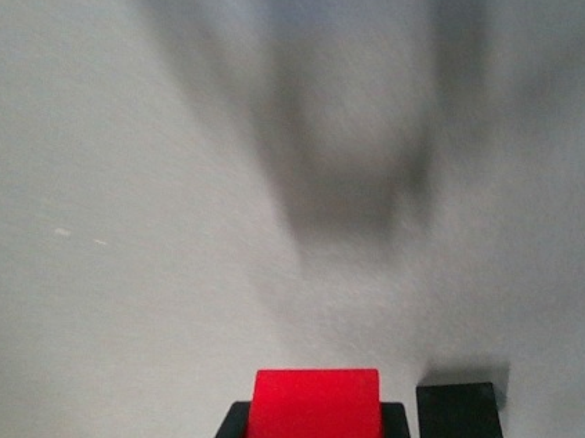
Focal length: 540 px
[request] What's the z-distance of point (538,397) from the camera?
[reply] 22.3 cm
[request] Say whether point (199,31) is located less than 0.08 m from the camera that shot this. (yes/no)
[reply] No
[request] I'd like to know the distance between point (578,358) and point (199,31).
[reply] 18.7 cm
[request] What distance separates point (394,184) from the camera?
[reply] 16.6 cm
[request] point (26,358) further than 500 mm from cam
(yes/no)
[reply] No
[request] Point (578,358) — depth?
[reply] 20.7 cm
